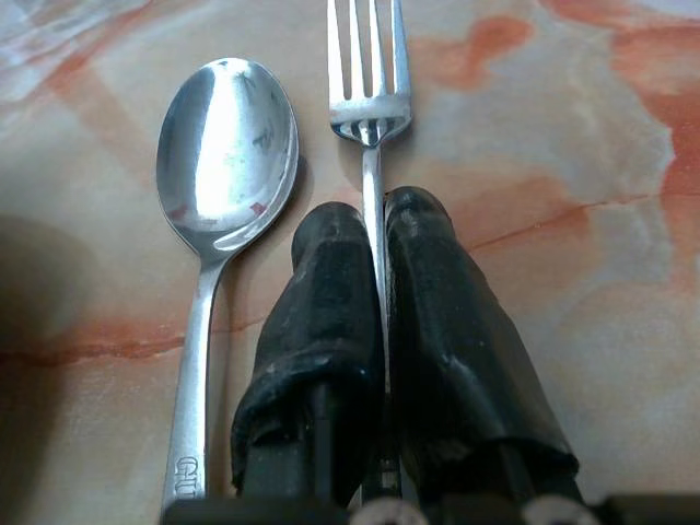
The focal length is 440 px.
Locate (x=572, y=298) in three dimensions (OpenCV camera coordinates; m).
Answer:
(0.050, 0.009, 0.097)

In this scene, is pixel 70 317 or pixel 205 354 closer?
pixel 205 354

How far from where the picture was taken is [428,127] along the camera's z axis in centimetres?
13.1

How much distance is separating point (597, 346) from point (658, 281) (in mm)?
21

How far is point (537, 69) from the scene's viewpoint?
0.14 metres

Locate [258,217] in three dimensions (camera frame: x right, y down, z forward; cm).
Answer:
(-2.2, -1.0, 10.9)

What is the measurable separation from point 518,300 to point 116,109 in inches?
6.23

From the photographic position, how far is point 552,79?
0.441 feet

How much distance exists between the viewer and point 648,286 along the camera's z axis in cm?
9.6

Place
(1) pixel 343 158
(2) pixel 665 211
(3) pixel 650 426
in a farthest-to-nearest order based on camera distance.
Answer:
(1) pixel 343 158 > (2) pixel 665 211 > (3) pixel 650 426

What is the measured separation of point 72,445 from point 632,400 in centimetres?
11.8

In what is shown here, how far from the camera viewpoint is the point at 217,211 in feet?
0.35

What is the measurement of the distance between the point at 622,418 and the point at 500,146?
0.07 metres

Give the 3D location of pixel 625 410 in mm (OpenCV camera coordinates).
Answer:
(53, 29, 84)

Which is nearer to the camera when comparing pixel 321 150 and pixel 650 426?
pixel 650 426

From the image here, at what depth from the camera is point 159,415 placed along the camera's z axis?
9.9 cm

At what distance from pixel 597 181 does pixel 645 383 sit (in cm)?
5.2

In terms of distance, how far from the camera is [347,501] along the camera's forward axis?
0.246 feet

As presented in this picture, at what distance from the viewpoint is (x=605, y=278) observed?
0.322 ft

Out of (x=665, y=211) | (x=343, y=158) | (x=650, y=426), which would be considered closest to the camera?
(x=650, y=426)

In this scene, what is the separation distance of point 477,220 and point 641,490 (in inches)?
2.51

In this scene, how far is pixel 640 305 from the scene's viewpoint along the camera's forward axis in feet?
0.31
